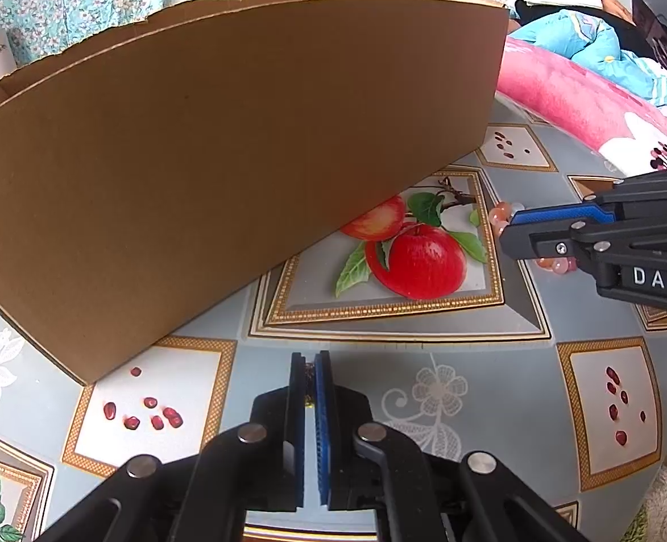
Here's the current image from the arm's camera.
camera depth of the box wall at (213,153)	4 inches
the spot at pixel (327,302) depth (from camera)	6 inches
the spot at pixel (179,379) distance to camera	5 inches
camera-to-spot at pixel (84,228) distance	3 inches
the spot at pixel (197,290) observed depth	5 inches
depth to the spot at pixel (86,207)	3 inches
the spot at pixel (542,42) distance from the box wall at (213,153)	34 inches
